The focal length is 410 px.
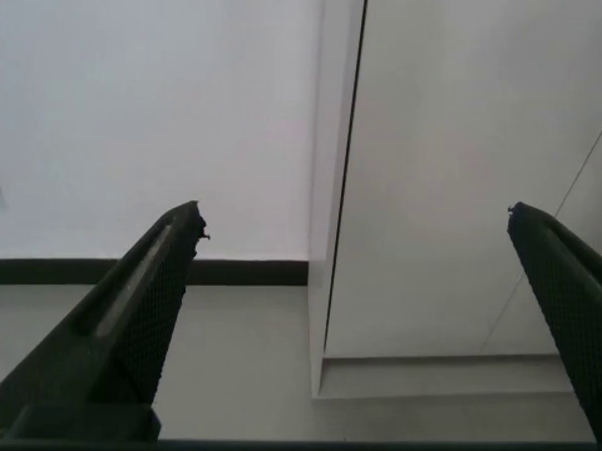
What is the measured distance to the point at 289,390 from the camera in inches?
27.26

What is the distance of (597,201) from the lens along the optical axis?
425mm

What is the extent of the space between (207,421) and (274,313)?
0.223 m

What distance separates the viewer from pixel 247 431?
63.4 centimetres

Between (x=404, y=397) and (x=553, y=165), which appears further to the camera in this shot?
(x=404, y=397)

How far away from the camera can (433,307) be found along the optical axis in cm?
52.8

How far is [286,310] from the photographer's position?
80.0cm

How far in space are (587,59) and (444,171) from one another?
14.8 cm

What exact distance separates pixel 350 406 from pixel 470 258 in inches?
14.11

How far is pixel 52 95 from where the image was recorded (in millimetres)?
610

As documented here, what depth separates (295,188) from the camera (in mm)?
714

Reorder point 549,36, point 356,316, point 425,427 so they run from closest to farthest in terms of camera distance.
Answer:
1. point 549,36
2. point 356,316
3. point 425,427

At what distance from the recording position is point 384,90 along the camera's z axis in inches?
13.29

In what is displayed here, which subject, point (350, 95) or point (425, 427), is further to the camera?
point (425, 427)

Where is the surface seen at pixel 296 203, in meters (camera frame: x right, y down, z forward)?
(-0.007, -0.039, 0.733)

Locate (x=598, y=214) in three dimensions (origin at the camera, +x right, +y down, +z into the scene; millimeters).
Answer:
(337, -12, 438)

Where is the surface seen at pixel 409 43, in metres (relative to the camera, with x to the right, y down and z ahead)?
(0.085, -0.143, 0.315)

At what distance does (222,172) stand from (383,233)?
1.149 ft

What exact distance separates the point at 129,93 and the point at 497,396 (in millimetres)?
792

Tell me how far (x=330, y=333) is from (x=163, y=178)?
1.247 feet

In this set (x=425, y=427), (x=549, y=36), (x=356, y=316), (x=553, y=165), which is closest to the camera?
(x=549, y=36)

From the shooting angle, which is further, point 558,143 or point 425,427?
point 425,427

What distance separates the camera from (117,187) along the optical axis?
70.4cm
